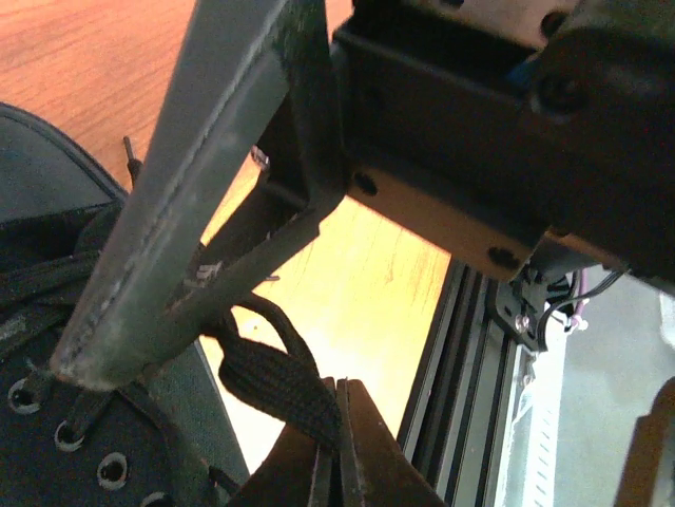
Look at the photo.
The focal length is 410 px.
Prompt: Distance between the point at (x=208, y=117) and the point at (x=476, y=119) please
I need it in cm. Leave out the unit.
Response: 5.0

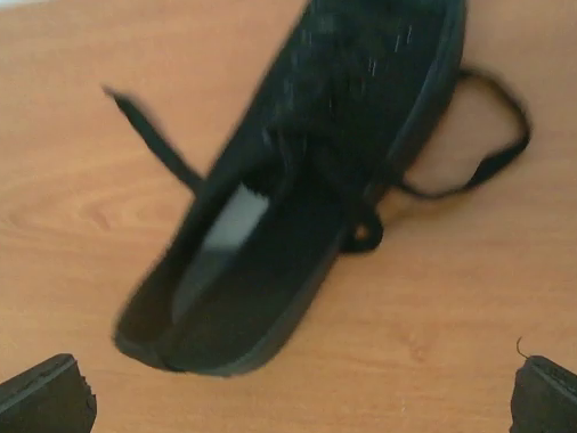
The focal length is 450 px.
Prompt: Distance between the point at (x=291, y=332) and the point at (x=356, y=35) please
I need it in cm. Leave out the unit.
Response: 14.4

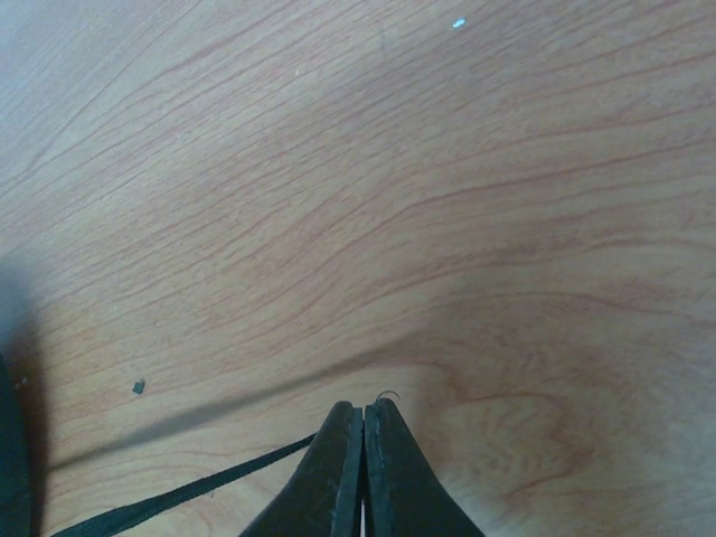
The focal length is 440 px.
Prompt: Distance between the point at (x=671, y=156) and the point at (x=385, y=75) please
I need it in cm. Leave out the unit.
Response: 8.3

